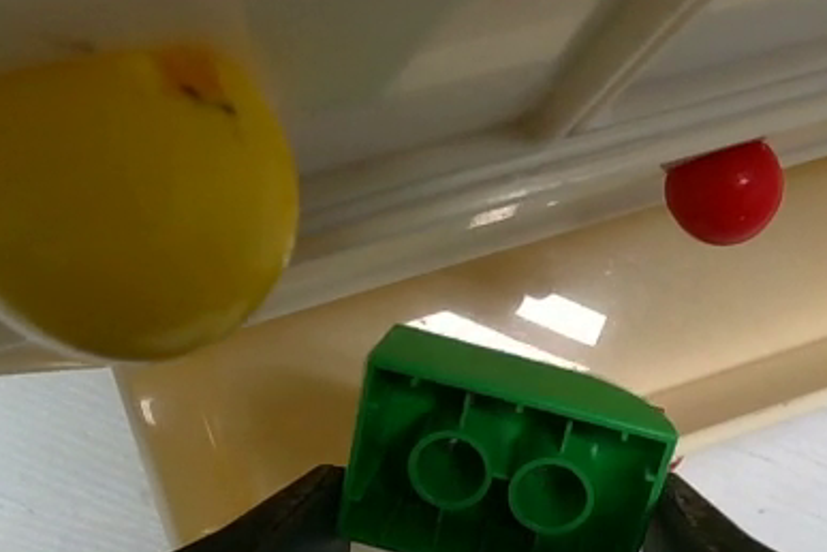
Suppose someone stood far beyond both objects, looking straight back toward the camera. Which would be farther from them, the yellow knob at x=114, y=191 or the red knob at x=725, y=195? Answer: the yellow knob
Pulling the red knob at x=725, y=195 toward the side edge of the photo it's closest to: left or right? Answer: right
If a cursor that belongs on the yellow knob at x=114, y=191 sat on the red knob at x=725, y=195 instead, which way would it be off, left or right? Answer: right
In a camera frame with z pointing forward, is the z-offset from the red knob at x=725, y=195 to the yellow knob at x=114, y=191 negative or positive? Answer: negative
Should the camera swing right or left to bring the yellow knob at x=114, y=191 toward the centre of the view? Answer: left
